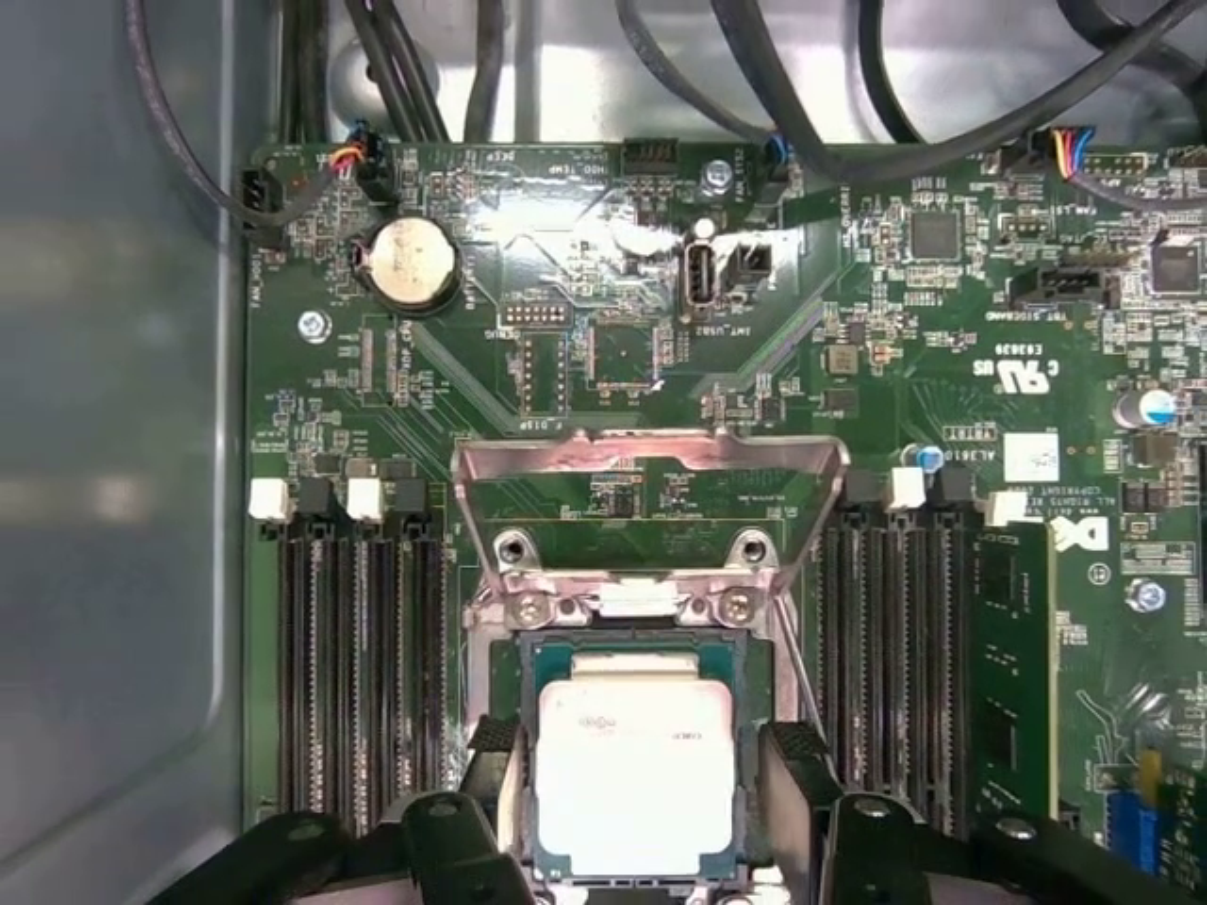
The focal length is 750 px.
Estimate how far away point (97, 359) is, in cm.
12.8
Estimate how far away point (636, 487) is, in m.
0.18
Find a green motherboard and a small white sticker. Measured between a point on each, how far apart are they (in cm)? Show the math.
Green motherboard: pixel (987, 329), depth ≈ 17.8 cm
Small white sticker: pixel (1028, 453), depth ≈ 17.7 cm
Offset across the image ≈ 3.1 cm
Depth offset = 17.8 − 17.7 = 0.1 cm
Total distance = √(offset across the image² + depth offset²) = √(3.1² + 0.1²) = 3.1 cm
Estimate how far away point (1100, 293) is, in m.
0.17
